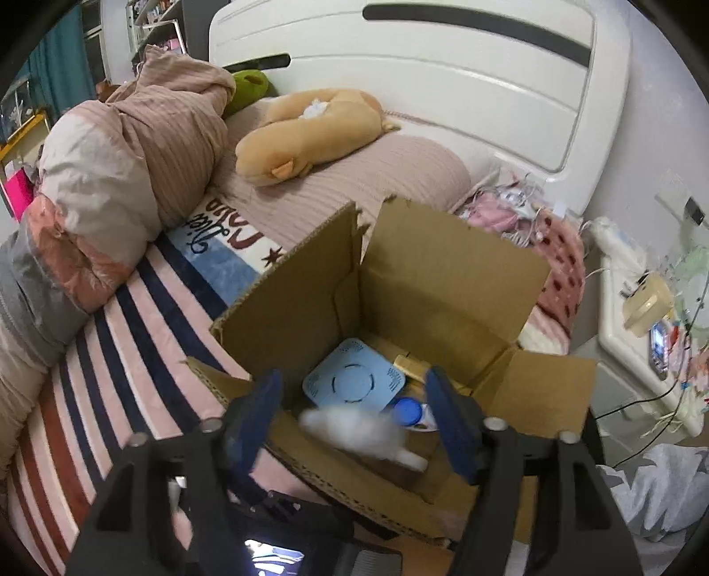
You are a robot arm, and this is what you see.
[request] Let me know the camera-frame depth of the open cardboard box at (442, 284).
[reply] roughly 20.8 centimeters
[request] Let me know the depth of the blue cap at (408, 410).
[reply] roughly 24.6 centimeters
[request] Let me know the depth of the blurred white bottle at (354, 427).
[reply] roughly 21.6 centimeters
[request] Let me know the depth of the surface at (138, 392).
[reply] roughly 27.3 centimeters
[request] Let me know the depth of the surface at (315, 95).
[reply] roughly 47.1 centimeters
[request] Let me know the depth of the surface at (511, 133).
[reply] roughly 42.0 centimeters
